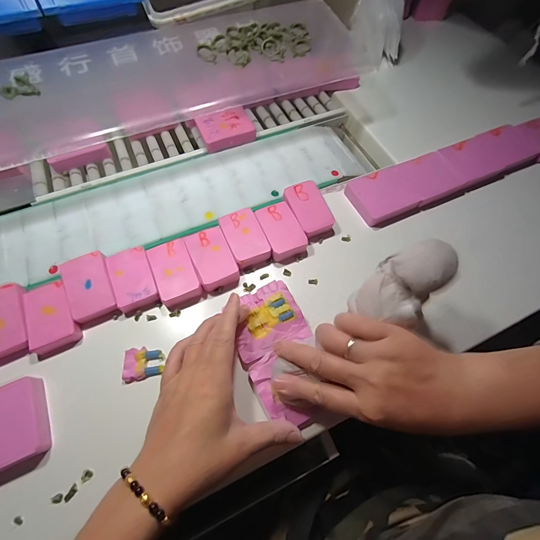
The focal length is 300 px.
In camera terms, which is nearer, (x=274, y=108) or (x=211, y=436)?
(x=211, y=436)

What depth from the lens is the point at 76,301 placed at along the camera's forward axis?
316mm

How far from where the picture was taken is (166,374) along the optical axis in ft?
0.920

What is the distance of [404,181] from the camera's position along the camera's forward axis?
16.11 inches

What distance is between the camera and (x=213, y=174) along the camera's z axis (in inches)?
16.21

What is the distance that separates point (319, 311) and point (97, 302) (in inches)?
9.56

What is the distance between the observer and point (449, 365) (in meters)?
0.223

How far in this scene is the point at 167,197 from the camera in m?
0.392

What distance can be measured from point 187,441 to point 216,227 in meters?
0.225

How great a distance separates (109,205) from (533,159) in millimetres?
630

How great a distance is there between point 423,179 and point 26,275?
0.518 m

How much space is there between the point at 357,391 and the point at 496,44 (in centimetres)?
82.7

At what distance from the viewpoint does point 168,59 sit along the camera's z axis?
39.0 cm

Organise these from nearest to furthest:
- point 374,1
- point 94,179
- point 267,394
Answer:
point 267,394, point 94,179, point 374,1

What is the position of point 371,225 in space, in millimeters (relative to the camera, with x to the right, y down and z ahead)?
(135, -60, 390)

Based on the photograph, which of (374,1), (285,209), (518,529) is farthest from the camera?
(374,1)

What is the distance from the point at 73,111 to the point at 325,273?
40.9 centimetres

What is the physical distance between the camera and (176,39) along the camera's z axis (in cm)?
39.1

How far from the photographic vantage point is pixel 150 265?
0.336m

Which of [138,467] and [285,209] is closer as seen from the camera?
[138,467]

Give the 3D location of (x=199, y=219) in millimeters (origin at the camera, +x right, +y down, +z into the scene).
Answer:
(-91, -66, 378)

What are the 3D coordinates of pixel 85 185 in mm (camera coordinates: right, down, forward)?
(-257, -118, 408)
